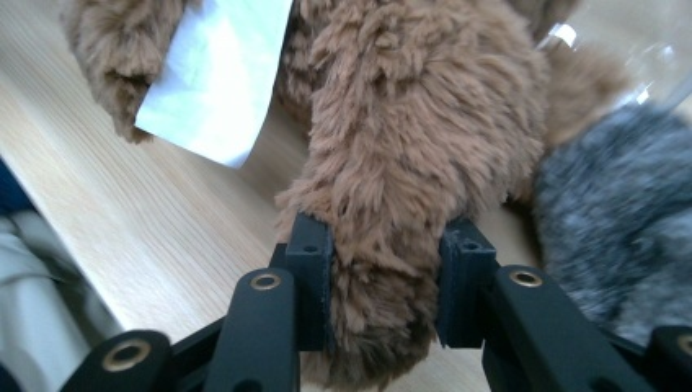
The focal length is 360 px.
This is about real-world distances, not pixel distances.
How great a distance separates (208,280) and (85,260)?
0.059 m

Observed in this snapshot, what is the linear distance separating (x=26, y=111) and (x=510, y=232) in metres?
0.281

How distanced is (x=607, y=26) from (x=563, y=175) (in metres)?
0.180

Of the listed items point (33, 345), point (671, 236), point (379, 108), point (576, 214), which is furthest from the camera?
point (33, 345)

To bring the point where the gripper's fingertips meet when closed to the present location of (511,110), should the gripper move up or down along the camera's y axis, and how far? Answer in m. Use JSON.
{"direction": "up", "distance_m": 0.027}

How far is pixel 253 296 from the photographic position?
0.062 metres

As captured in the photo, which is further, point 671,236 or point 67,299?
point 67,299

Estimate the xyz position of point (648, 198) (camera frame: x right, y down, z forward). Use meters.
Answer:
(0.119, 0.001, 0.138)

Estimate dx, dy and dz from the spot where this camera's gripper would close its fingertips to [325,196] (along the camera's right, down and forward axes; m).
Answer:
(-0.014, -0.006, -0.026)

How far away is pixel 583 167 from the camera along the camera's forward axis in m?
0.154

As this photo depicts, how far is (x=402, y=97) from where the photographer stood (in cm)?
8.4

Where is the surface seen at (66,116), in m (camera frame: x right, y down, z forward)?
(-0.166, -0.047, 0.209)

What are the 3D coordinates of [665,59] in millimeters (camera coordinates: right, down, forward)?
(218, -93, 241)

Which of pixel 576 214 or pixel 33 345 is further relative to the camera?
pixel 33 345

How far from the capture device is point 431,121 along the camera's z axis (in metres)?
0.083

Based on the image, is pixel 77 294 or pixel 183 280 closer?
pixel 183 280

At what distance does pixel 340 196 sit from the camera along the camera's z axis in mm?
83

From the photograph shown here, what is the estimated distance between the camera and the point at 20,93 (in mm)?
218

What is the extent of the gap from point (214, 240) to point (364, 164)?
11.2 cm

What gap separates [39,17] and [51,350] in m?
0.236

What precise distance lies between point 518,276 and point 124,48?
0.369ft

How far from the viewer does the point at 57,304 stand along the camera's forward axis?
19.8 centimetres

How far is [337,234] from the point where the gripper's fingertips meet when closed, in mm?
32

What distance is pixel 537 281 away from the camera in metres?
0.066

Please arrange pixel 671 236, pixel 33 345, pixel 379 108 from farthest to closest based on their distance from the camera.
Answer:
1. pixel 33 345
2. pixel 671 236
3. pixel 379 108

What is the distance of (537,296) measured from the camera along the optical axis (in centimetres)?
6.1

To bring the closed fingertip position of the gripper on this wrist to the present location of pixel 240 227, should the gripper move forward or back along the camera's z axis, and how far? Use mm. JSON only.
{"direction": "forward", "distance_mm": 60}
